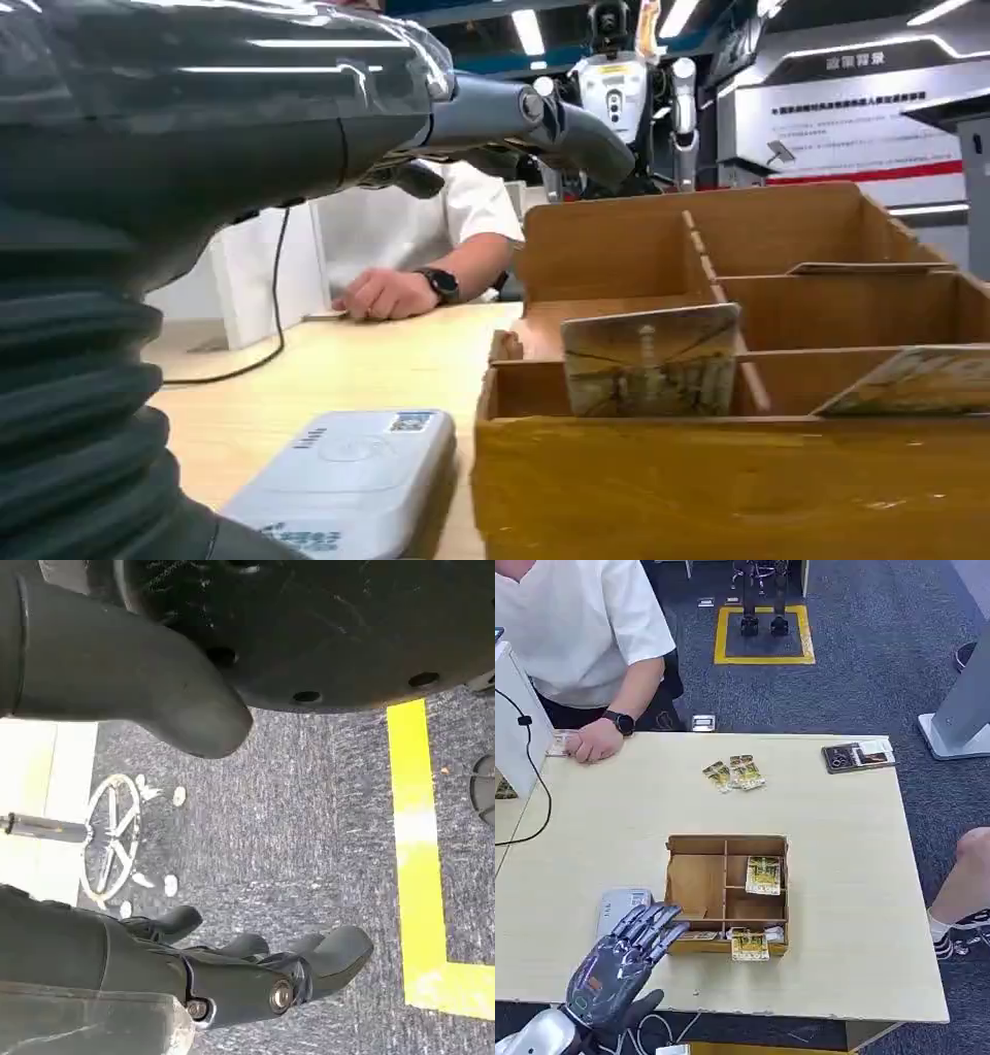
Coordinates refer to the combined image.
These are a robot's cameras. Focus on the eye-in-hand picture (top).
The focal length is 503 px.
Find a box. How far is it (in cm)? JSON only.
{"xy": [723, 496], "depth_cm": 16.2}
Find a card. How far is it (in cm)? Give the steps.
Position in the image: (651, 361)
Endpoints: (564, 366), (736, 358)
Size in pixels = √((736 - 564)² + (366 - 358)²) = 172 px
Real size ≈ 5.5 cm
Distance from the camera = focal length · real size / size in pixels = 503 · 5.5 / 172 = 16.1 cm
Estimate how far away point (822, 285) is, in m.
0.222
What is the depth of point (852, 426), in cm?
15.1
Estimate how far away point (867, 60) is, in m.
5.908
